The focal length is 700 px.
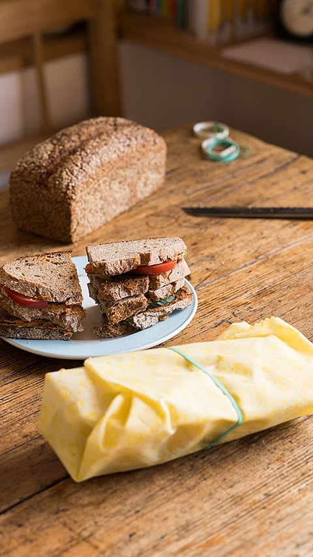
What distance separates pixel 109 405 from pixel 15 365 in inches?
12.3

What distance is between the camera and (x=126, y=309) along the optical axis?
1157mm

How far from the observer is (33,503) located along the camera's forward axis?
2.91ft

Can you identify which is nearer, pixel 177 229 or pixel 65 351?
pixel 65 351

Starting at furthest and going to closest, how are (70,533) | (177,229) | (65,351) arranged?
(177,229), (65,351), (70,533)

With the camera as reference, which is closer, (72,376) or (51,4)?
(72,376)

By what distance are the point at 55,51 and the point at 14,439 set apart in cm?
256

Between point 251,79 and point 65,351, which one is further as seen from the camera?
point 251,79

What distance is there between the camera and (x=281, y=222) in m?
1.62

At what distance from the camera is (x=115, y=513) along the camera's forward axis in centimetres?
87

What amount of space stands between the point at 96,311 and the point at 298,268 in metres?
0.44

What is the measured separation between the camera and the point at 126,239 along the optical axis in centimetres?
156

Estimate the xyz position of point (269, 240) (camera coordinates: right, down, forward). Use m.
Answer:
(0.25, -0.08, 1.54)

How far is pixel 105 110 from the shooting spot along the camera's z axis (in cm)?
343

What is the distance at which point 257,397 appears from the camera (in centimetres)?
93

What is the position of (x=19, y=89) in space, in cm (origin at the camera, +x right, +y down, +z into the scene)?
(-61, -85, 316)

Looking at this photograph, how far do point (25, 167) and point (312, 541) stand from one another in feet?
3.44

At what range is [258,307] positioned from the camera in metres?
1.29

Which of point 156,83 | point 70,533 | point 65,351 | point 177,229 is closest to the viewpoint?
point 70,533

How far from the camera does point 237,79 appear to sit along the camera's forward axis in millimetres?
3182

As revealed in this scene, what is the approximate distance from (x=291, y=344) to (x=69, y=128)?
895 millimetres

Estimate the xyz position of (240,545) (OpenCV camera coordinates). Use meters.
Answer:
(0.10, 0.31, 0.82)

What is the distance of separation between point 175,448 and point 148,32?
2584 mm
